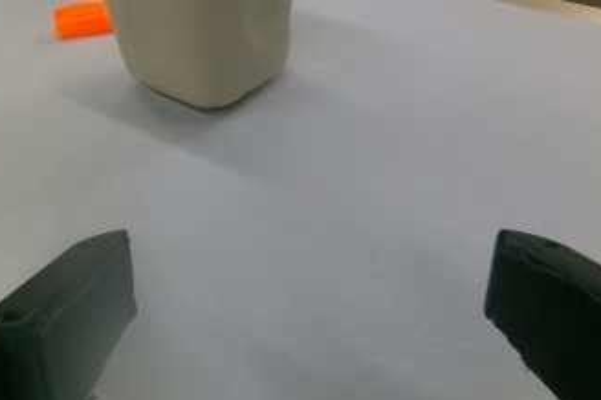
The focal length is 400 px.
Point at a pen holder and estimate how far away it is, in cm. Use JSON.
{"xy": [202, 46], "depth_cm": 19.1}
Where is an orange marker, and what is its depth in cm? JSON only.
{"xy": [81, 19], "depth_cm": 28.0}
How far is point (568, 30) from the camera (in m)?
0.300
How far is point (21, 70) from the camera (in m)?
0.255
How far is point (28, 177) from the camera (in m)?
0.190
